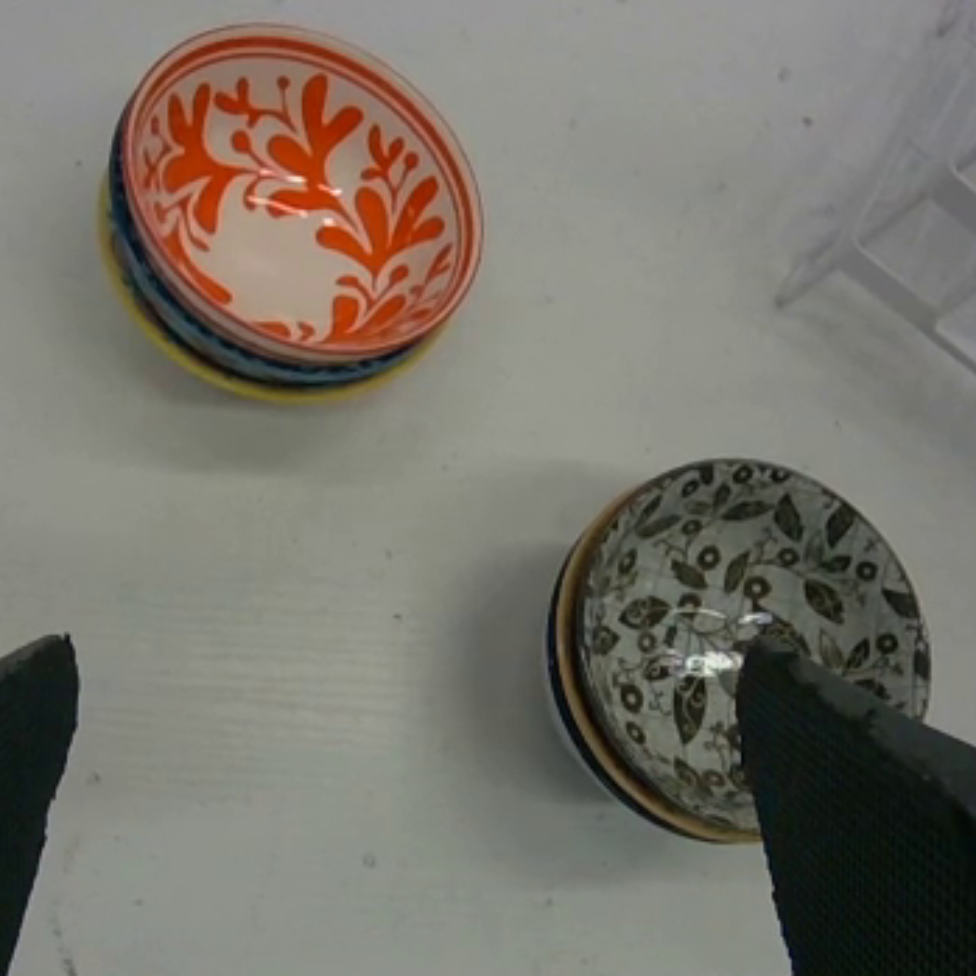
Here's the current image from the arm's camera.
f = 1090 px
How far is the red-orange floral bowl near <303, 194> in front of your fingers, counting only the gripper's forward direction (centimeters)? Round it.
26
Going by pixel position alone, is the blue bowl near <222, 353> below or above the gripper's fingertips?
Above.
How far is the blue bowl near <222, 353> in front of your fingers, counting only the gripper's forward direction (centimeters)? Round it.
18
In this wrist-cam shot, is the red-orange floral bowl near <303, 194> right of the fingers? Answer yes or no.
No.
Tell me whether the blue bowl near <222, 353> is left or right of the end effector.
left
